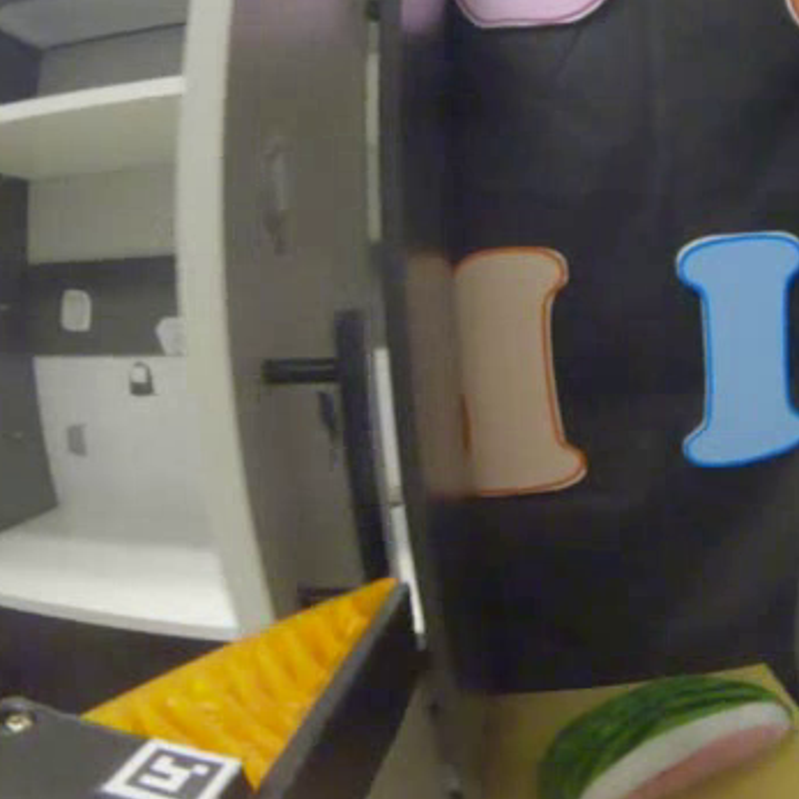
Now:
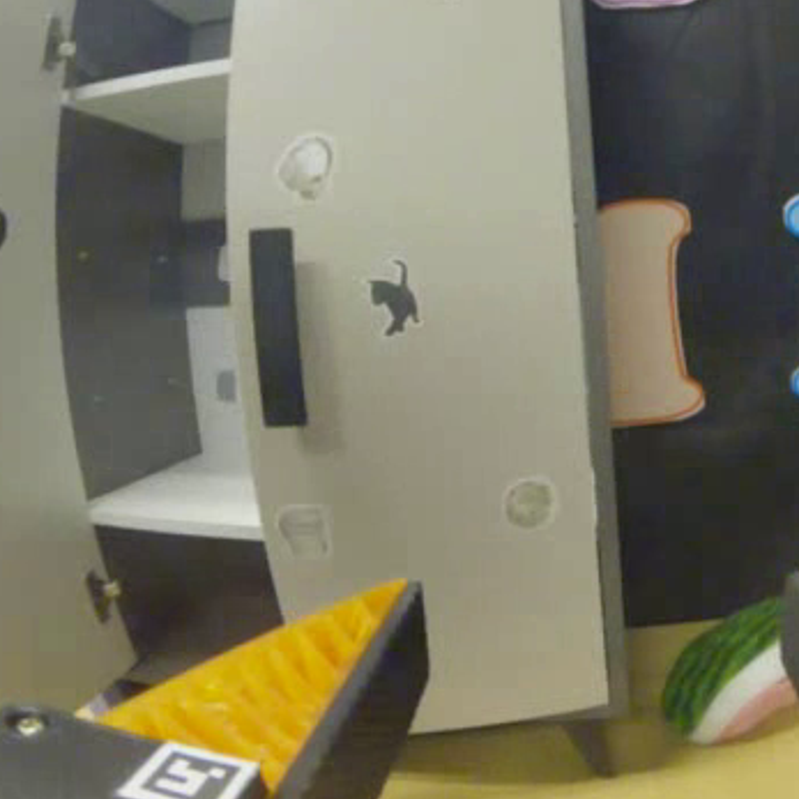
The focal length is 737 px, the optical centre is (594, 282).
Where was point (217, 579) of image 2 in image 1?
[62, 651]
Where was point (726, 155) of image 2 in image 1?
[612, 194]
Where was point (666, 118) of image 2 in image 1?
[544, 152]
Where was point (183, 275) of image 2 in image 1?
[29, 323]
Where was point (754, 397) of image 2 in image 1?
[641, 463]
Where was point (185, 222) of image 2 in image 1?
[31, 265]
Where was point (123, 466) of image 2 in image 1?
out of view
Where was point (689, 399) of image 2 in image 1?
[567, 467]
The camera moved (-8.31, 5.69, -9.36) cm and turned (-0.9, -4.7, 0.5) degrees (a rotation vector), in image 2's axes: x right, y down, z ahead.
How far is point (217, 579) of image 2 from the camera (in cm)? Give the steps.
In image 1: (62, 651)
Lens distortion: too large to triangulate
Estimated depth ≈ 67.6 cm
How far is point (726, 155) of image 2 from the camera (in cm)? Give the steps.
In image 1: (612, 194)
Lens distortion: too large to triangulate
Estimated depth ≈ 91.8 cm
